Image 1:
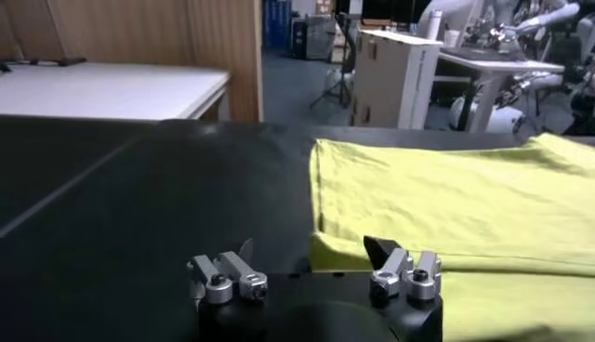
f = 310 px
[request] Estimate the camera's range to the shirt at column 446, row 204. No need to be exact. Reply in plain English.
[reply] The distance between the lens and the shirt at column 446, row 204 is 0.37 m.
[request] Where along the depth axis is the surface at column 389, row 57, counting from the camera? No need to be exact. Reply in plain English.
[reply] Along the camera's viewing axis, the surface at column 389, row 57 is 1.27 m out.
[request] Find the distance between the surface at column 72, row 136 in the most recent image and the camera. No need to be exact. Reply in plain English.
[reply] The estimated depth of the surface at column 72, row 136 in the most recent image from the camera is 0.51 m.
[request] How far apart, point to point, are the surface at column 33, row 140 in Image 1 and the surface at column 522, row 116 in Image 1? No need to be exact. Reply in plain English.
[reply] A string stretched from the surface at column 33, row 140 in Image 1 to the surface at column 522, row 116 in Image 1 would measure 3.19 m.
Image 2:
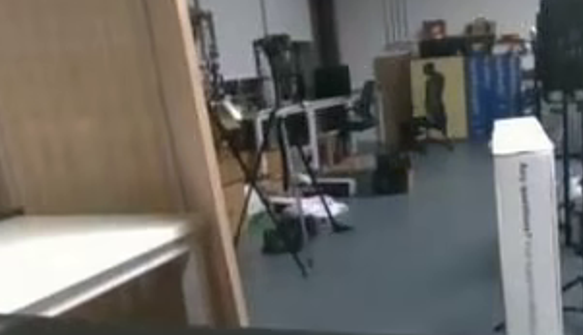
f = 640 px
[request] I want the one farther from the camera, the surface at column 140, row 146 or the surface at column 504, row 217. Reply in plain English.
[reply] Given the surface at column 140, row 146 and the surface at column 504, row 217, the farther one from the lens is the surface at column 140, row 146.
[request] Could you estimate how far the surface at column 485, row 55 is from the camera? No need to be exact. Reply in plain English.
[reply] Along the camera's viewing axis, the surface at column 485, row 55 is 6.44 m out.
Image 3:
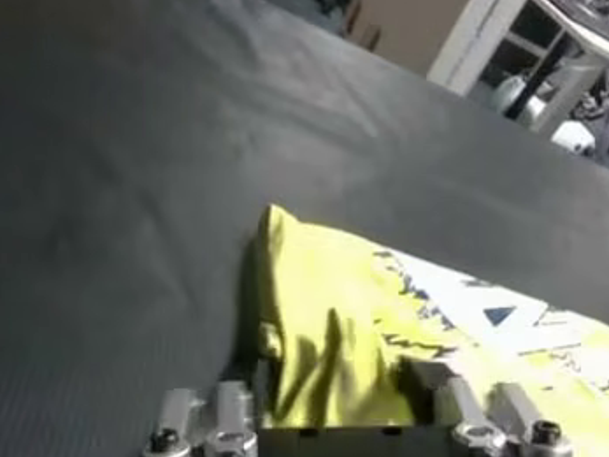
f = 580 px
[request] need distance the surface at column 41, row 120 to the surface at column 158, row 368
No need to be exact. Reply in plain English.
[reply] The straight-line distance between the surface at column 41, row 120 and the surface at column 158, row 368 is 0.13 m.
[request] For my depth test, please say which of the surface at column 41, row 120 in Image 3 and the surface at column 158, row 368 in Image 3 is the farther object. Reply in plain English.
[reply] Comparing how far the surface at column 41, row 120 in Image 3 and the surface at column 158, row 368 in Image 3 are from the camera, the farther is the surface at column 41, row 120 in Image 3.
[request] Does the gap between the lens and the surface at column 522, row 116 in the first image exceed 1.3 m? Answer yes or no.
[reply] yes
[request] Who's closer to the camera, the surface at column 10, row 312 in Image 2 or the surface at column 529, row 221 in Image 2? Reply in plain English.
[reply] Comparing the surface at column 10, row 312 in Image 2 with the surface at column 529, row 221 in Image 2, the nearer to the camera is the surface at column 10, row 312 in Image 2.
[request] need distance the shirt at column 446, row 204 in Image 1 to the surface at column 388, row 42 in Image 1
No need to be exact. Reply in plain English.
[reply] The distance separating the shirt at column 446, row 204 in Image 1 and the surface at column 388, row 42 in Image 1 is roughly 1.08 m.
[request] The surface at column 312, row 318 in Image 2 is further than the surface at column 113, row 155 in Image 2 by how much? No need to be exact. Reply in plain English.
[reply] The range offset of the surface at column 312, row 318 in Image 2 beyond the surface at column 113, row 155 in Image 2 is 1.08 m.
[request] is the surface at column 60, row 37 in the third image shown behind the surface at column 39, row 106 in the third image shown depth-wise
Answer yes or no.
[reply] yes
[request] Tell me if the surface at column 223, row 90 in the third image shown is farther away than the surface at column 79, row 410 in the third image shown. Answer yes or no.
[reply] yes
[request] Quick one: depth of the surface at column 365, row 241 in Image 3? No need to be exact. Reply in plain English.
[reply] The camera sees the surface at column 365, row 241 in Image 3 at a depth of 0.30 m.
